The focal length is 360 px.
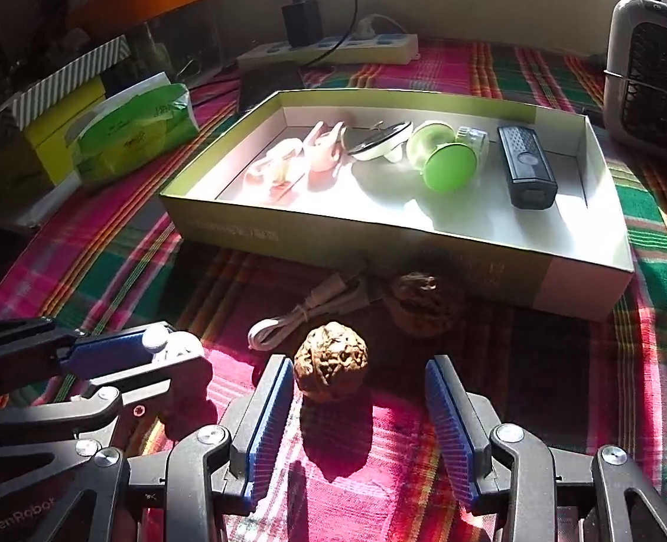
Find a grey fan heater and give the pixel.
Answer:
(666, 84)

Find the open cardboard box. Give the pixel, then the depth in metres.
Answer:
[359, 238], 0.153 metres

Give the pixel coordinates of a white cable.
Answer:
(300, 317)

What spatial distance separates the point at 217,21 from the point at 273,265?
59.3cm

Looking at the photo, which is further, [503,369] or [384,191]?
[384,191]

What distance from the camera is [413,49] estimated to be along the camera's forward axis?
396 millimetres

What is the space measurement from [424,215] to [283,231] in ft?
0.255

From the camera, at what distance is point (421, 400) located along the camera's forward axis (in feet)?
0.424

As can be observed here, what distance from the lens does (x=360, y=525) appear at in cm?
10.2

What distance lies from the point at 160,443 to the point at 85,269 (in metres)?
0.163

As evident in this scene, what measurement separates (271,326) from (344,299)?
34 mm

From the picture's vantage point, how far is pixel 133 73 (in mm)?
472

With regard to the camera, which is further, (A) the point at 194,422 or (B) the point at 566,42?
(B) the point at 566,42

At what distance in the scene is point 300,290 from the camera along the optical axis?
17.5 centimetres

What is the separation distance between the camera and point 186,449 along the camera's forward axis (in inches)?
2.85

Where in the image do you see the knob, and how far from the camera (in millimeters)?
(164, 341), 133 millimeters

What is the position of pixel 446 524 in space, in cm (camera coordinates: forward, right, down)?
(9.6, 3.7, 8.6)

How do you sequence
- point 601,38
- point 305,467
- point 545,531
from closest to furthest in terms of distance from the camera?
point 545,531 < point 305,467 < point 601,38

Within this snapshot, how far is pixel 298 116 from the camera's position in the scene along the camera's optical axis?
284 millimetres

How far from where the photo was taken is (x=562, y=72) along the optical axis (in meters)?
0.342

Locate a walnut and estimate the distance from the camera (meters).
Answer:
[331,362], 0.123 meters

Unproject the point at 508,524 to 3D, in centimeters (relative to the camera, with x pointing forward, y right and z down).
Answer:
(4.9, 3.1, 4.7)
